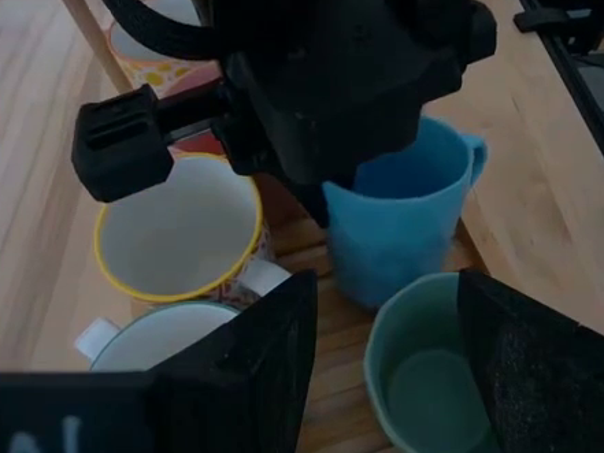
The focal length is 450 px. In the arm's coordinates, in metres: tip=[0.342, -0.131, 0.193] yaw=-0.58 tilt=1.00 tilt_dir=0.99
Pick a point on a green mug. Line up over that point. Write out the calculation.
Green mug: at (423, 394)
Going straight down, the gripper lands at: (382, 402)
Offset right in the picture ≈ 0.030 m
Offset up in the picture ≈ 0.027 m
Picture right, in the arm's axes = (cos(yaw), sin(yaw)) = (cos(-0.58), sin(-0.58)) = (0.836, -0.548)
Picture up, in the arm's axes = (-sin(yaw), cos(yaw)) = (0.548, 0.836)
Move = offset right × picture right + offset up × picture up = 0.030 × (0.836, -0.548) + 0.027 × (0.548, 0.836) = (0.040, 0.006) m
New position = tip + move = (0.342, -0.131) + (0.040, 0.006) = (0.382, -0.125) m
Distance to move = √(0.040² + 0.006²) = 0.040 m
Lined up before moving (within 0.02 m)? 0.040 ≥ 0.02, so no
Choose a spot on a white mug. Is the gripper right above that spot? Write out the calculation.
White mug: at (182, 237)
Going straight down, the gripper lands at: (382, 402)
Offset right in the picture ≈ -0.110 m
Offset up in the picture ≈ 0.094 m
Picture right, in the arm's axes = (cos(yaw), sin(yaw)) = (cos(-0.58), sin(-0.58)) = (0.836, -0.548)
Picture up, in the arm's axes = (-sin(yaw), cos(yaw)) = (0.548, 0.836)
Move = offset right × picture right + offset up × picture up = -0.110 × (0.836, -0.548) + 0.094 × (0.548, 0.836) = (-0.040, 0.139) m
New position = tip + move = (0.342, -0.131) + (-0.040, 0.139) = (0.302, 0.008) m
Distance to move = √((-0.040)² + 0.139²) = 0.145 m
Lined up (within 0.02 m)? 0.145 ≥ 0.02, so no
